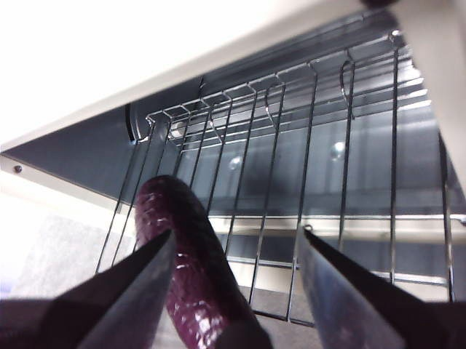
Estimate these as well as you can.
The along-axis distance from the fingertips to the eggplant at [194, 269] works out to 1.5 cm.
To face the eggplant at [194, 269] head-on, the hand should translate 2.1 cm to the left and 2.8 cm down.
